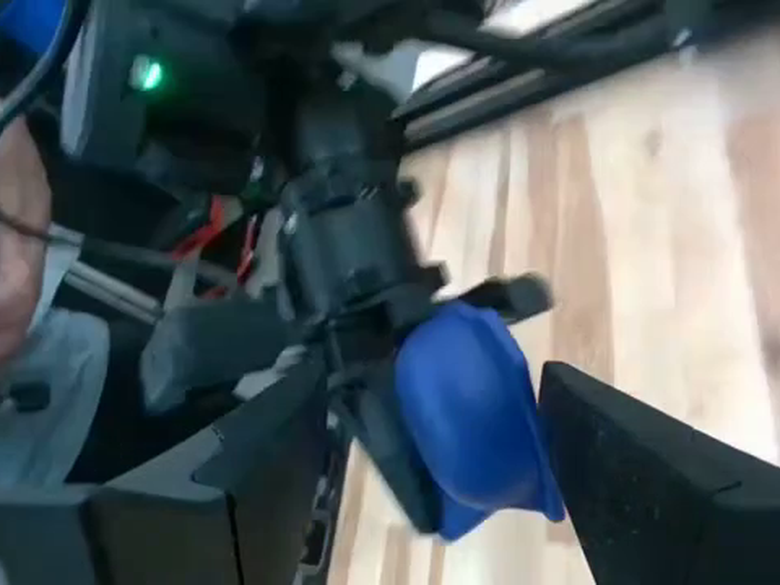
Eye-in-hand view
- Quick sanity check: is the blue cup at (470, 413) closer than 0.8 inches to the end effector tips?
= Yes.
